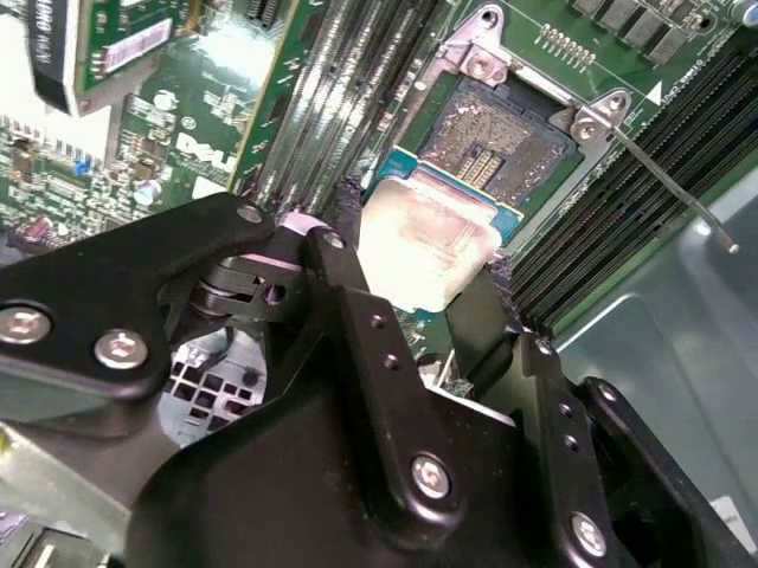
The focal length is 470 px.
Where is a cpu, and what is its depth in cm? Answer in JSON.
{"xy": [426, 243], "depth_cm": 14.2}
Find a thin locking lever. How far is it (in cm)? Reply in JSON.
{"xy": [663, 178], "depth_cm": 18.3}
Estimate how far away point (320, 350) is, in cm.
9.0
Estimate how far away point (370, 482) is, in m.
0.062
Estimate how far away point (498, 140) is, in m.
0.177
